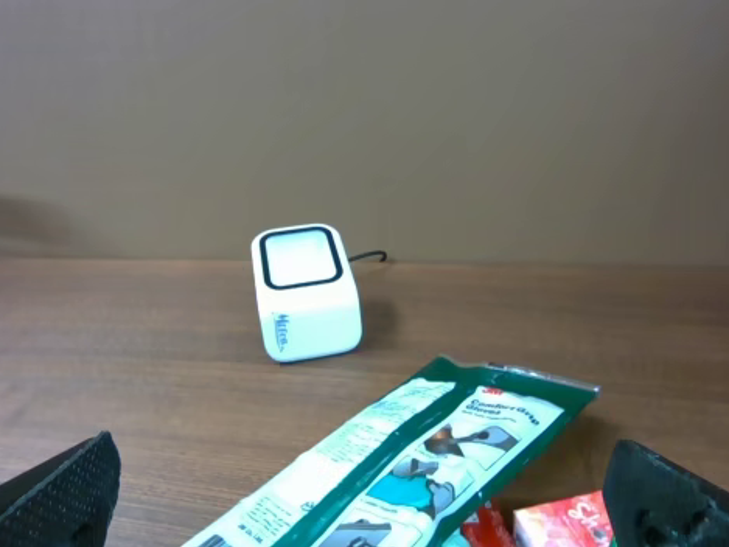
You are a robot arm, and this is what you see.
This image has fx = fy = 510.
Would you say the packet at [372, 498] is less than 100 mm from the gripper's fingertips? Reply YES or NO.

NO

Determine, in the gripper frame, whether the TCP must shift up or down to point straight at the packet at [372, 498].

down

